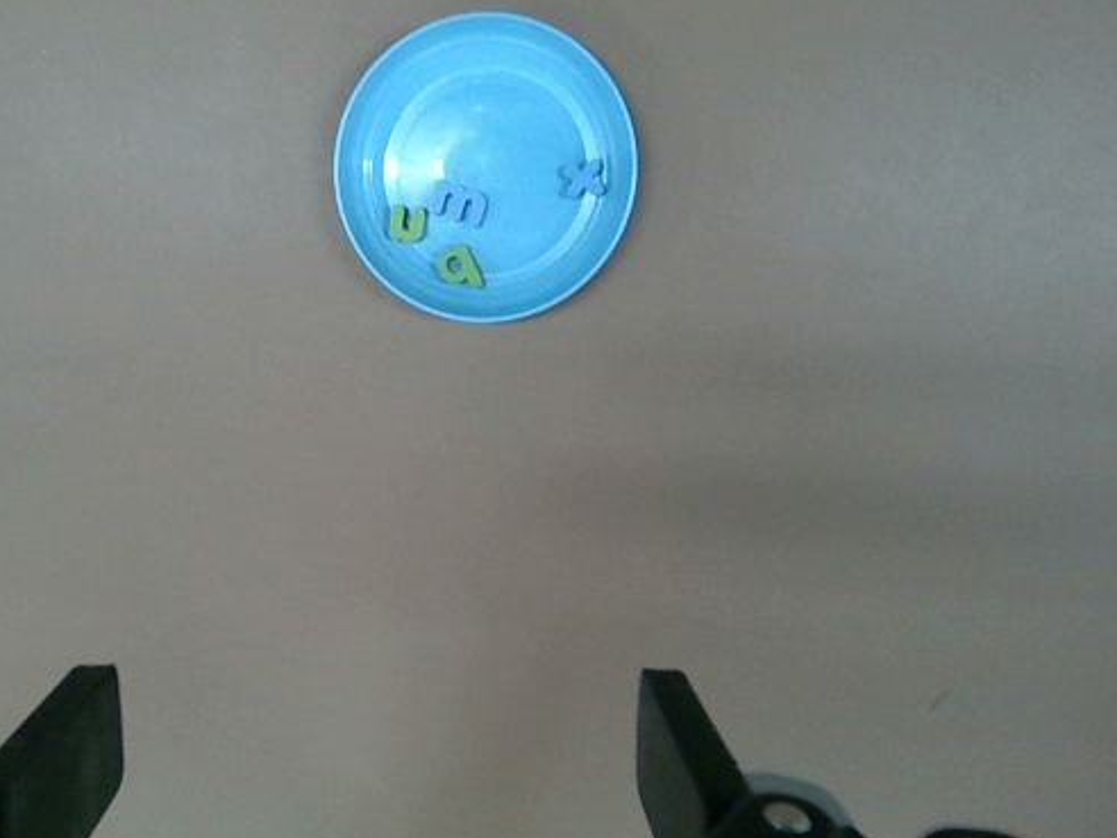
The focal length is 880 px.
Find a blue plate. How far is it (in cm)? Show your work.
Position in the image: (484, 139)
Edge pixels: (486, 12), (486, 321)
Size in pixels = 321 - 12 = 309 px
Actual size: about 19.9 cm
Depth = focal length * actual size / size in pixels = 880 * 19.9 / 309 = 56.7 cm
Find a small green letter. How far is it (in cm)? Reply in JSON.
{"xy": [459, 269], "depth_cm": 60.3}
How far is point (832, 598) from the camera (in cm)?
63.3
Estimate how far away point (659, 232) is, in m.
0.599
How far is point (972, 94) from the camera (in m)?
0.570
